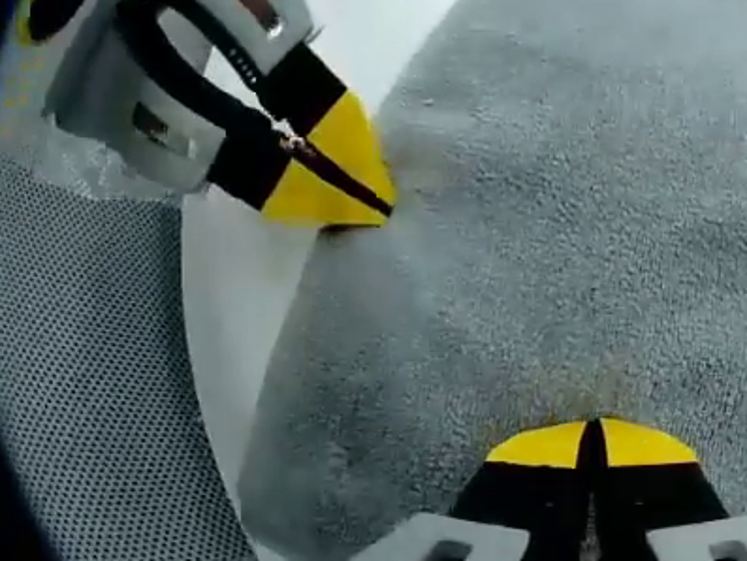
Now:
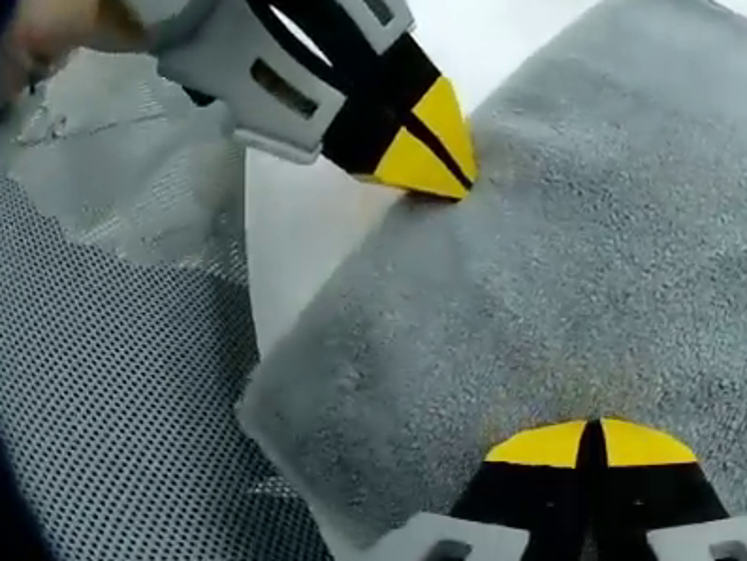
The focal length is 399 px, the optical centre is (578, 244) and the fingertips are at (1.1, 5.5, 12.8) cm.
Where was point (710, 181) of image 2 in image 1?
[651, 146]
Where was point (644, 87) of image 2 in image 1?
[561, 49]
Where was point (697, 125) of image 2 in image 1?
[624, 84]
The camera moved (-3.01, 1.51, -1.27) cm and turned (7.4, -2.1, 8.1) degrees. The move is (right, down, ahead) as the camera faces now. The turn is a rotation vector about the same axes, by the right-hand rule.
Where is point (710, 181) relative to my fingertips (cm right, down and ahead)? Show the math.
In image 1: (651, 146)
Lens distortion: too large to triangulate
Depth ≈ 16.7 cm
Right of the camera ≈ 5.8 cm
Down from the camera ≈ -2.8 cm
From the fingertips = (right, down, depth) - fingertips = (5.8, -2.8, 16.7) - (1.1, 5.5, 12.8) = (4.7, -8.3, 3.9) cm
Between the fingers? no
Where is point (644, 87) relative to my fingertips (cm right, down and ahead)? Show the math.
In image 1: (561, 49)
Lens distortion: too large to triangulate
Depth ≈ 18.9 cm
Right of the camera ≈ 3.3 cm
Down from the camera ≈ -8.0 cm
From the fingertips = (right, down, depth) - fingertips = (3.3, -8.0, 18.9) - (1.1, 5.5, 12.8) = (2.2, -13.5, 6.1) cm
Between the fingers? no
